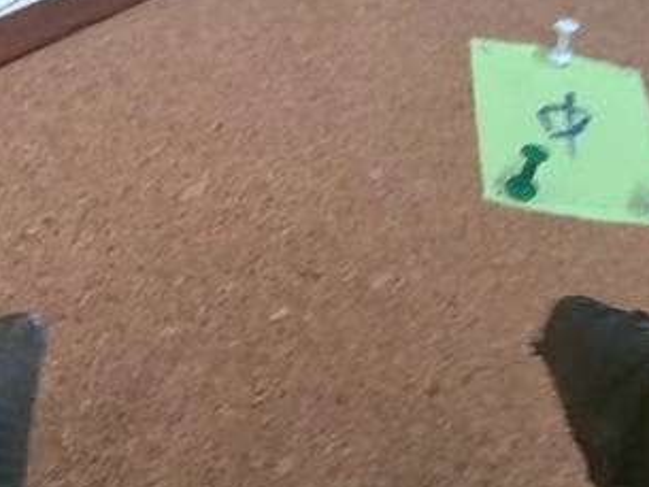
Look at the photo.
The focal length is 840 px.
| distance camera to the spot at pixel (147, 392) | 0.156 m |
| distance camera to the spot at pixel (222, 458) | 0.150 m |
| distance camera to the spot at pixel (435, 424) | 0.163 m |
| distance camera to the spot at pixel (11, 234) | 0.178 m |
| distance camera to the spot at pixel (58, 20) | 0.236 m |
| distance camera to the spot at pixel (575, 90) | 0.253 m |
